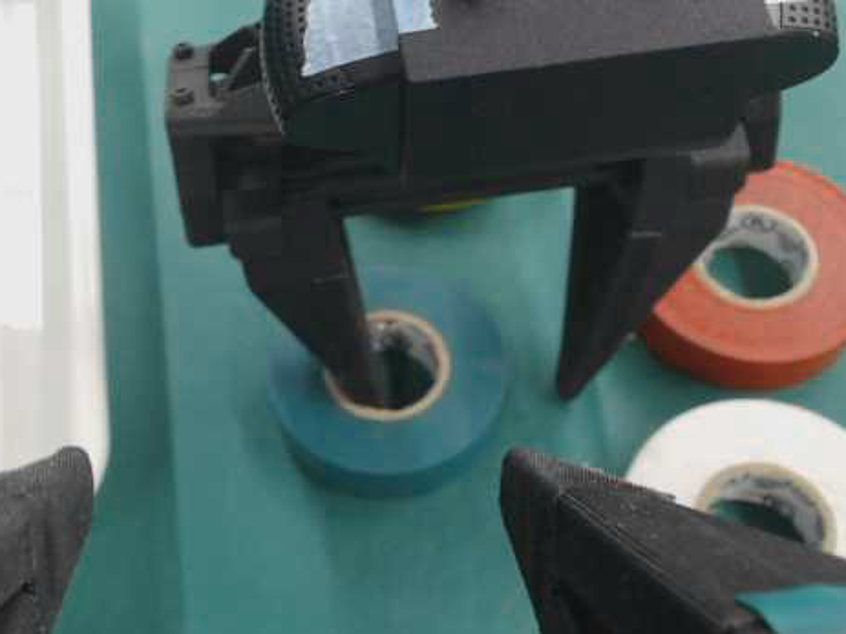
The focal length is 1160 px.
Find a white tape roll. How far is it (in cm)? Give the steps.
Position in the image: (777, 455)
Edges: (759, 504), (791, 406)
Apparent span = sqrt((791 - 759)**2 + (504 - 406)**2) = 103 px
True span ~ 2.9 cm
Depth = focal length * true span / apparent span = 1160 * 2.9 / 103 = 32.7 cm
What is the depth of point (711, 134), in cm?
21.9
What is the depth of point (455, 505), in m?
0.341
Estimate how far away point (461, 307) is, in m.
0.350
